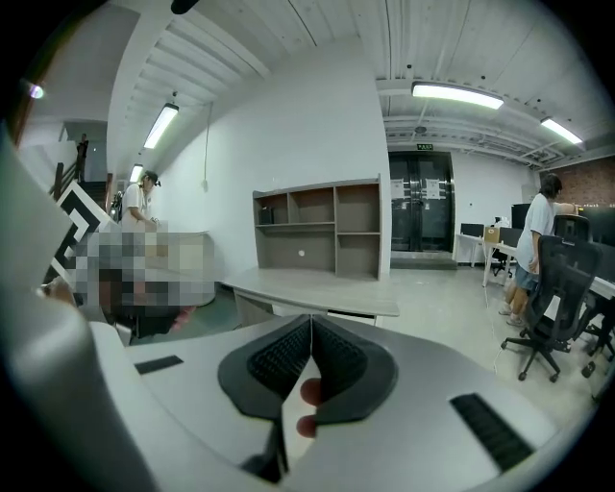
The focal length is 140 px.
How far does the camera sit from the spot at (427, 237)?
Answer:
290.0 cm
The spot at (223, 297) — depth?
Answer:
145.6 cm
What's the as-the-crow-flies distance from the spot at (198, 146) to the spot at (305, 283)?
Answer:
229.5 cm
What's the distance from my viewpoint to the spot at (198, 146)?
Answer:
148.4 cm
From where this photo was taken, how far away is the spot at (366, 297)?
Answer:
61.5 cm
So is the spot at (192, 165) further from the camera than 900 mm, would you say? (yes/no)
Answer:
Yes
